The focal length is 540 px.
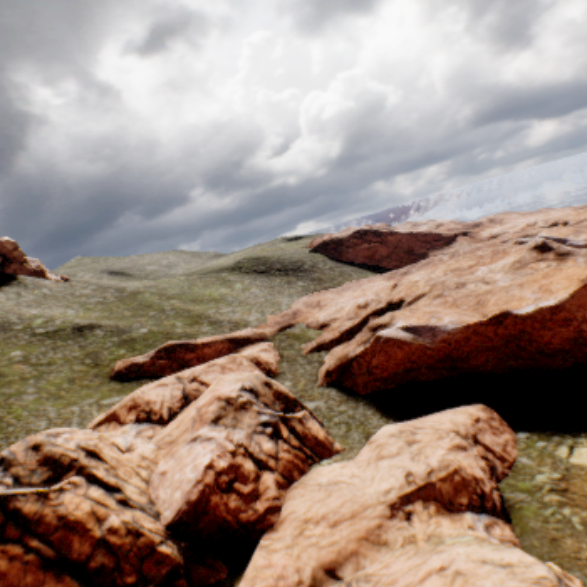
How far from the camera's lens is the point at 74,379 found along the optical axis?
5612cm

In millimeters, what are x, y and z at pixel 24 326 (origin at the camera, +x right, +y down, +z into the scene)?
(-34349, 4049, 67193)

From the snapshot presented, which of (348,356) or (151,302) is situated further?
(151,302)

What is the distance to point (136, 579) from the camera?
97.4 feet

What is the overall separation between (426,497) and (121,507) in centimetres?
1775

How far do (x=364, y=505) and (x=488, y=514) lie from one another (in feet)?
23.5

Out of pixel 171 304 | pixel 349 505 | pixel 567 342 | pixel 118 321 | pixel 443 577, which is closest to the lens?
pixel 443 577

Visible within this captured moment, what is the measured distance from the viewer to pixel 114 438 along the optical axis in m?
41.5

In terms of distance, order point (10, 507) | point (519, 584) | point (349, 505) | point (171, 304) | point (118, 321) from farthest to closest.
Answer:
point (171, 304) → point (118, 321) → point (349, 505) → point (10, 507) → point (519, 584)

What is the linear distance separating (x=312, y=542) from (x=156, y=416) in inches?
761

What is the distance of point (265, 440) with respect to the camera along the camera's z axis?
37548 millimetres

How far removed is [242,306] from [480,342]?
3542 centimetres

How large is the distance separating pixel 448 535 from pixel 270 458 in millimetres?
11672

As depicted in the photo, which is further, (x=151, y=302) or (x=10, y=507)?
(x=151, y=302)

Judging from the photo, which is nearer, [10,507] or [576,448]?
[10,507]

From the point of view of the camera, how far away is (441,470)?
34202 mm

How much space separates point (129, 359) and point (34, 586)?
1281 inches

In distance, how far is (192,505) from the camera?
1274 inches

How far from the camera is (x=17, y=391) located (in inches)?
2070

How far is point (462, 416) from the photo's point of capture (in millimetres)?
42094

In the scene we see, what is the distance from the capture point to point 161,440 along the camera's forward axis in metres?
41.7

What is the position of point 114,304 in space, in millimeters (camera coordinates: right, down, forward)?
(-26030, 1435, 76895)

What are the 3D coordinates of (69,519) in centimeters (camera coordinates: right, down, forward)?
(-1219, 1203, 2994)
